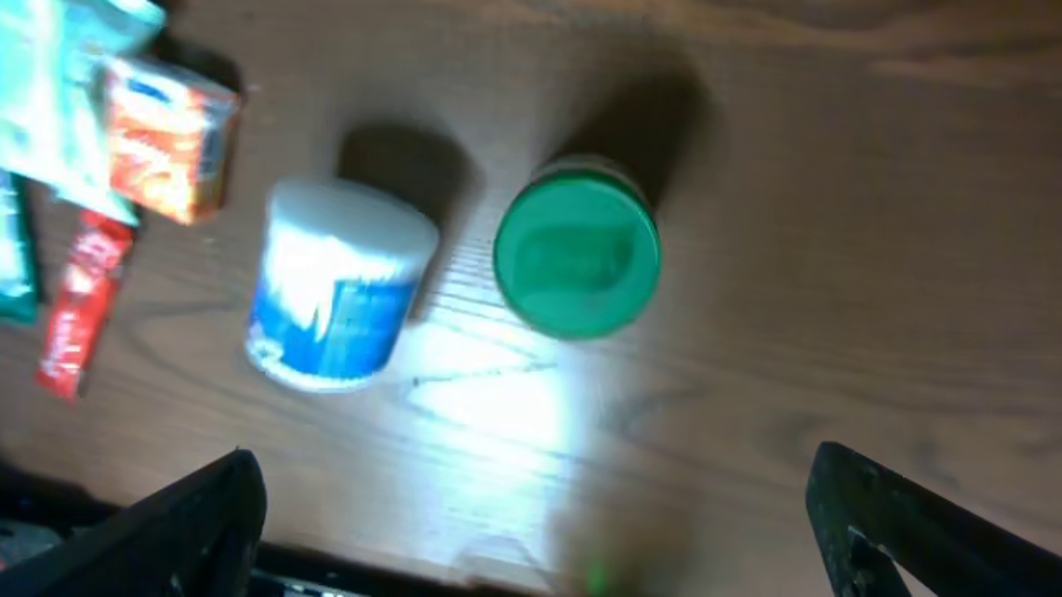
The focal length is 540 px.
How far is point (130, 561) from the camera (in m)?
0.068
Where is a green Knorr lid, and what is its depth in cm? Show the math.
Pixel: (576, 242)
Opposite edges: (577, 169), (577, 337)
Size in the image = 337 − 169 = 168 px
Real size ≈ 6.6 cm
Depth = focal length × real size ÷ size in the image = 540 × 6.6 ÷ 168 = 21.2 cm
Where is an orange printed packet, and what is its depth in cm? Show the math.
Pixel: (171, 108)
Opposite edges: (150, 208), (177, 66)
Size in the image = √((177 − 150)² + (208 − 66)²) = 145 px
Real size ≈ 7.6 cm
Depth = focal length × real size ÷ size in the image = 540 × 7.6 ÷ 145 = 28.3 cm
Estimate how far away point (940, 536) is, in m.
0.062
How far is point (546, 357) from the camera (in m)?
0.319
